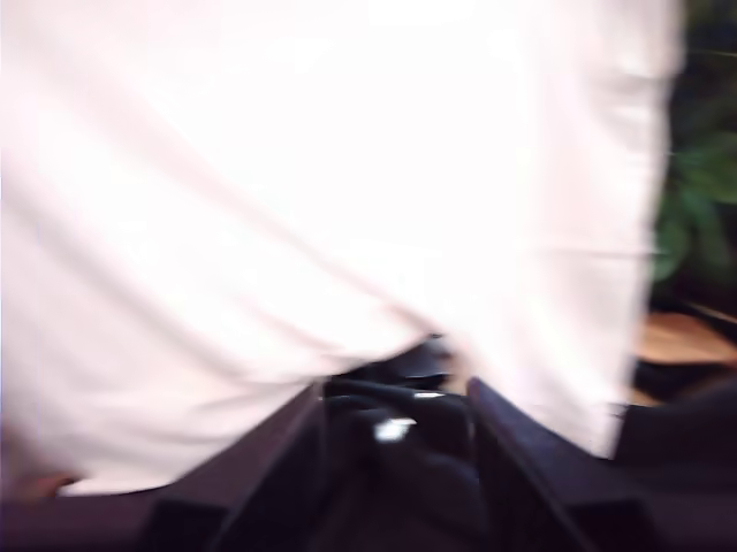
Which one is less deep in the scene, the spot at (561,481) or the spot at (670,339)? Looks like the spot at (561,481).
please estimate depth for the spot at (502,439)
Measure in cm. I'd estimate 10 centimetres.
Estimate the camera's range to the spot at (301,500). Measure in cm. It's about 11 centimetres away.
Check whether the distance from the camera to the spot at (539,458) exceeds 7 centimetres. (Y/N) Y
